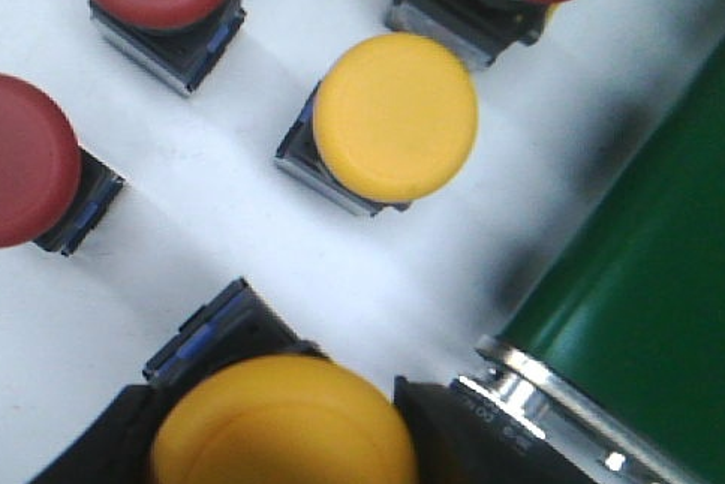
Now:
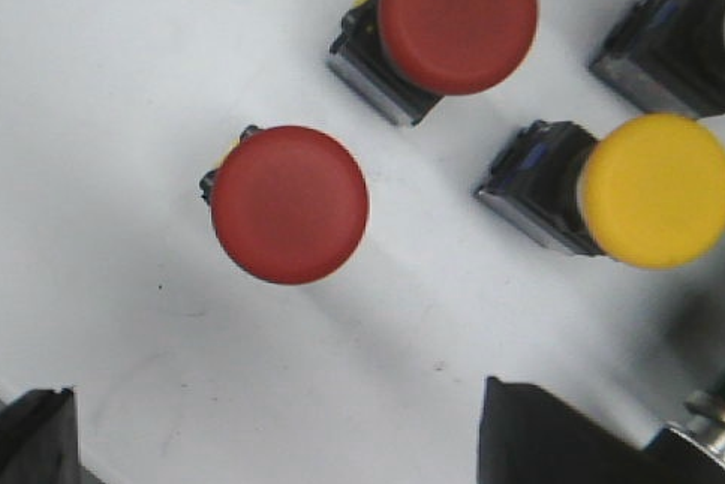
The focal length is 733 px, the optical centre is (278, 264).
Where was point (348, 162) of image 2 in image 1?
[49, 109]
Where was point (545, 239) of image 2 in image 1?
[344, 201]
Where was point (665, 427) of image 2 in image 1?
[456, 378]
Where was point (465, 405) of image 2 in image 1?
hidden
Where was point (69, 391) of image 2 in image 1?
on the gripper
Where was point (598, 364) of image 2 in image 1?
[429, 334]
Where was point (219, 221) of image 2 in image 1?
out of view
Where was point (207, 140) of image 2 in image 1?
out of view
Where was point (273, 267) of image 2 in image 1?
out of view
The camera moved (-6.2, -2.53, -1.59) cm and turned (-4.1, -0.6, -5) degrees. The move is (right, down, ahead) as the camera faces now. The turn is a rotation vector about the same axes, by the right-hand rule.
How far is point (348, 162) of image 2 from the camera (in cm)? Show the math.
Same point in image 1: (49, 109)
Lens distortion: small
With the camera's turn undone = (49, 109) rotated by (4.1, 0.6, 5) degrees = (70, 34)
Parallax in x = 70 - 348 = -278 px
Pixels from centre = 70 - 278 = -208 px
Depth = (focal length * move right - pixels from centre * move ahead) / parallax = (733 * (-6.2) - (-208) * (-1.59)) / (-278) = (-4544.6 - 330.72) / (-278) = -4875.32 / (-278) = 17.5 cm
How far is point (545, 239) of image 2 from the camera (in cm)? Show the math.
Same point in image 1: (344, 201)
Lens distortion: small
With the camera's turn undone = (344, 201) rotated by (4.1, 0.6, 5) degrees = (360, 154)
Parallax in x = 360 - 545 = -185 px
Pixels from centre = 360 - 278 = 82 px
Depth = (focal length * move right - pixels from centre * move ahead) / parallax = (733 * (-6.2) - 82 * (-1.59)) / (-185) = (-4544.6 - (-130.38)) / (-185) = -4414.22 / (-185) = 23.9 cm
